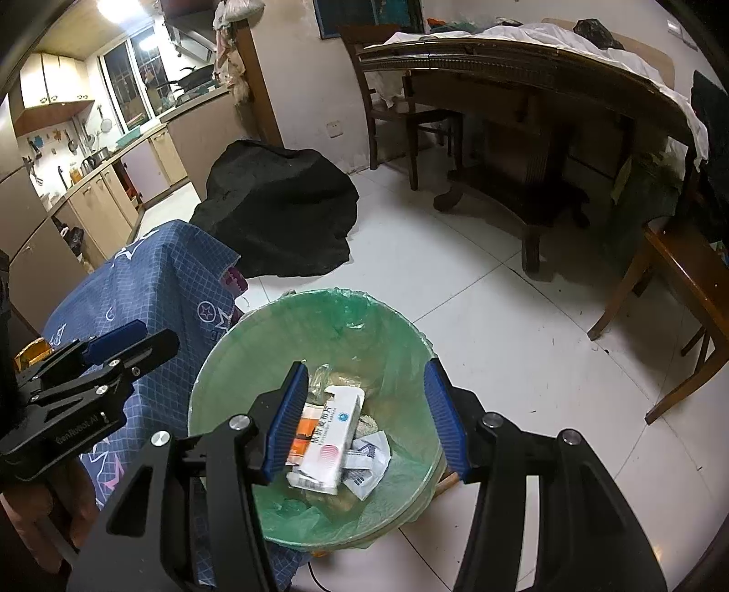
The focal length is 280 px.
[INFO] measured distance the trash bin seen at 219,364 to the white medicine box seen at 333,440: 150 mm
[INFO] measured distance the black cover seen at 283,205 to the white tiled floor seen at 501,328: 936 mm
[INFO] measured distance the blue star-patterned cloth seen at 151,283 to the spot at 276,284: 733 mm
[INFO] measured distance the spot at 598,304 to the spot at 386,353: 908 mm
[INFO] measured distance the spot at 182,191 to the spot at 454,368: 2995 mm
[INFO] measured distance the spot at 365,102 to the spot at 369,497: 1690 mm
[INFO] camera-nearest of the white tiled floor seen at 501,328 and the trash bin seen at 219,364: The trash bin
